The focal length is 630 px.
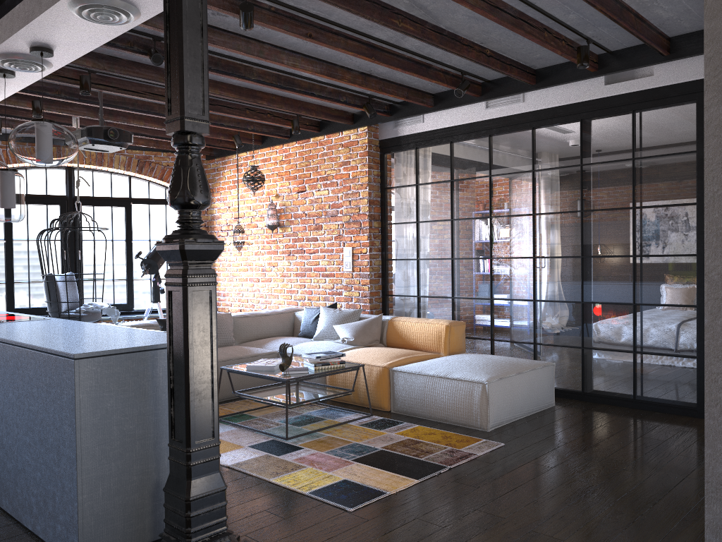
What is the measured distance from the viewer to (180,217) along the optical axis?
2426mm

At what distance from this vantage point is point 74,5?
9.62ft

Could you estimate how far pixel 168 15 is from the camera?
7.97 ft

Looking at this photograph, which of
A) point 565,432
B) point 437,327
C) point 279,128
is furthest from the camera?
point 279,128

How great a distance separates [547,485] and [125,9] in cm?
317

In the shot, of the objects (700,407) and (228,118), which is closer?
(700,407)

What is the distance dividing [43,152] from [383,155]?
12.3 ft

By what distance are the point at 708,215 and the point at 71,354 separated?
2.20 meters

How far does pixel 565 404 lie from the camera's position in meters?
5.04

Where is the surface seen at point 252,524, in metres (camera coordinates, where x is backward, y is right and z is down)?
(-2.82, -0.49, 1.12)

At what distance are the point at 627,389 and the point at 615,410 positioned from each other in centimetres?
21

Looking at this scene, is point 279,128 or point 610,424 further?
point 279,128

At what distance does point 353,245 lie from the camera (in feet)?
21.8

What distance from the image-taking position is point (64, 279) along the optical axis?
650 centimetres

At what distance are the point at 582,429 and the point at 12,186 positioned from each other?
4065mm

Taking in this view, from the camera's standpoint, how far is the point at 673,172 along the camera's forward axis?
4.65m

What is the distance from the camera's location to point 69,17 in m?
3.12

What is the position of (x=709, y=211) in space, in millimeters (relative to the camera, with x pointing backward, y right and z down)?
(-1080, 603, -110)

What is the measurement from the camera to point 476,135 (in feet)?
19.0

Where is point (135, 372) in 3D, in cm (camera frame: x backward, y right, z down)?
(-257, -93, 40)

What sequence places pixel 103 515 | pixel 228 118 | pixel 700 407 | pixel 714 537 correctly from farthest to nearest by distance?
1. pixel 228 118
2. pixel 700 407
3. pixel 103 515
4. pixel 714 537

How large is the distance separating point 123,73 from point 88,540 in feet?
11.4

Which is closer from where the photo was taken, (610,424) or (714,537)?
(714,537)
